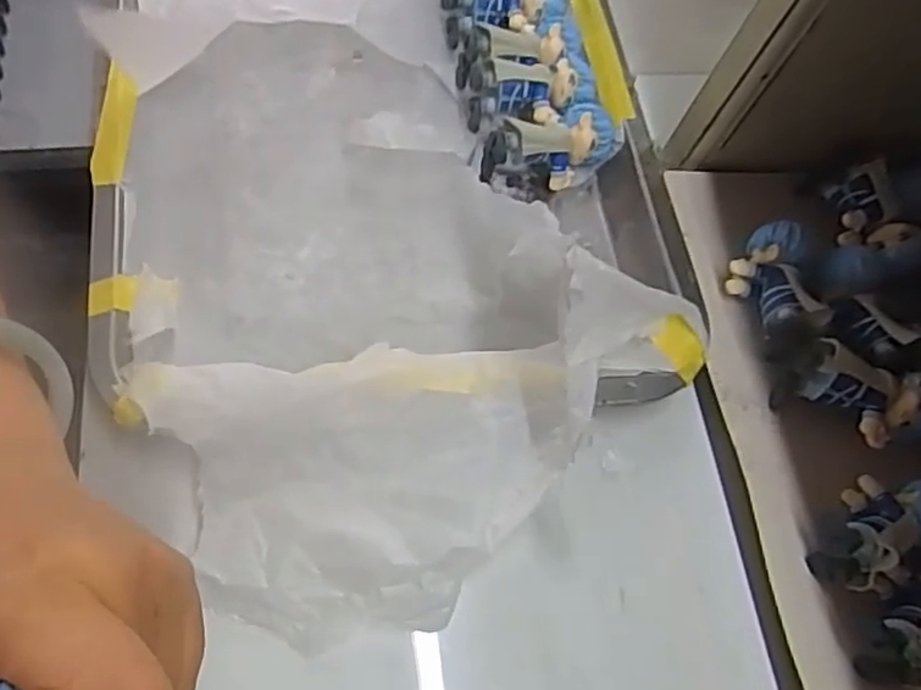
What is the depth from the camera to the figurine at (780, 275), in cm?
31.2
